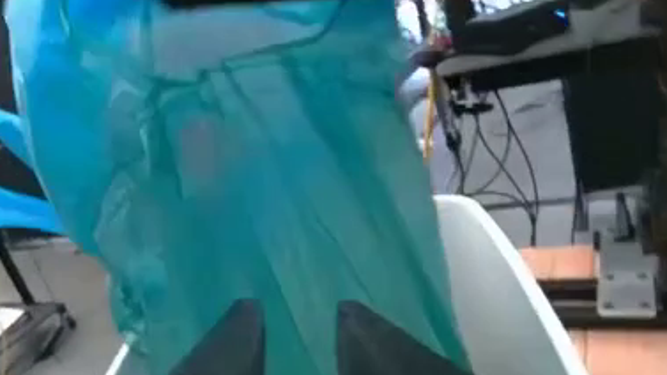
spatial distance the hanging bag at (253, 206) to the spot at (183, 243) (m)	0.019
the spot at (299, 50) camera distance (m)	0.129
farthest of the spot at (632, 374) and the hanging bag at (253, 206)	spot at (632, 374)
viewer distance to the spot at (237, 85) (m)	0.128
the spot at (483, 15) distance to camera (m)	0.957
